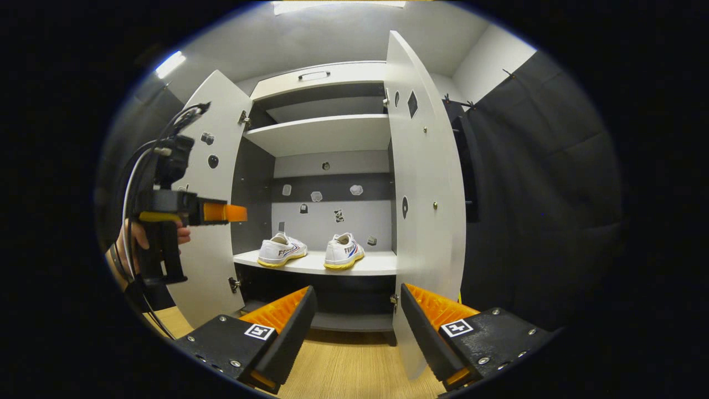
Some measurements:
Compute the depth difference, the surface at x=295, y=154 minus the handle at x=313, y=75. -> roughly 25.8 cm
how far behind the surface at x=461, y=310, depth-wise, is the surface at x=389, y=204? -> roughly 59.5 cm
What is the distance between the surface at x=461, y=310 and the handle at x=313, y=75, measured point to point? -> roughly 73.7 cm
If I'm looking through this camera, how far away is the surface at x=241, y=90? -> roughly 40.0 cm
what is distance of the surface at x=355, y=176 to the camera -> roughly 69.5 cm
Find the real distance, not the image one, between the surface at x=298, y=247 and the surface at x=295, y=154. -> roughly 45.5 cm
